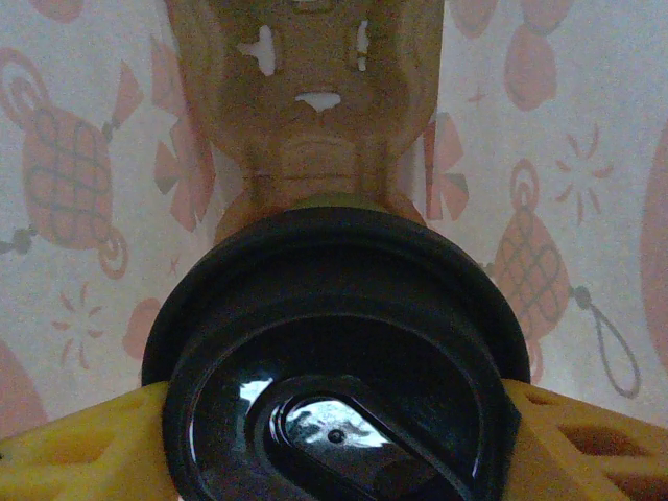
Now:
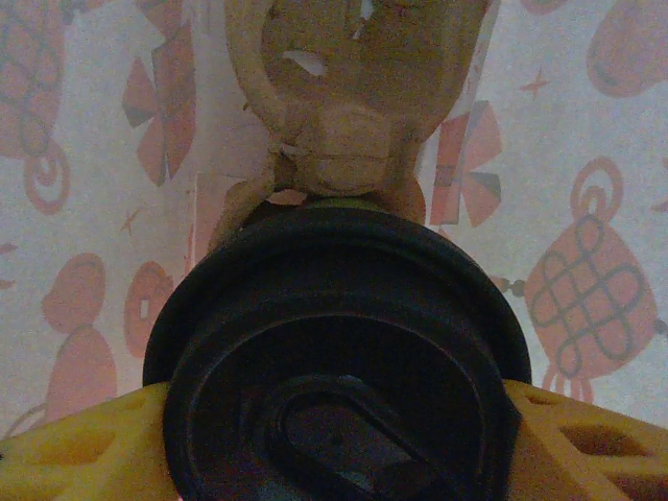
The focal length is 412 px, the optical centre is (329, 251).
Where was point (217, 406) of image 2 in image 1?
on the gripper
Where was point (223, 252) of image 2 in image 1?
moved
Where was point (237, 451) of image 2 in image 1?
moved
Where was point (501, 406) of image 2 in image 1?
on the gripper
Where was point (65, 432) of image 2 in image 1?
on the gripper
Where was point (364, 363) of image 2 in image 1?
moved
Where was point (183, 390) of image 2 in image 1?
on the gripper
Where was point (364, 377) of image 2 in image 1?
moved
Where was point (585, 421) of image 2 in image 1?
on the gripper
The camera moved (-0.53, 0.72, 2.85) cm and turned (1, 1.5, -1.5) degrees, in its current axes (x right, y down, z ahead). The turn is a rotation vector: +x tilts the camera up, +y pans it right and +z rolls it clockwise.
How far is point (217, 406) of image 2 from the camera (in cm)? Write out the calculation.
Same point in image 1: it moves with the camera, so can't triangulate
Depth by eye ~ 7.7 cm
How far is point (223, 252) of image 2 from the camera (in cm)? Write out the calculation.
Same point in image 1: it moved, so can't triangulate
Depth by eye ~ 8.1 cm
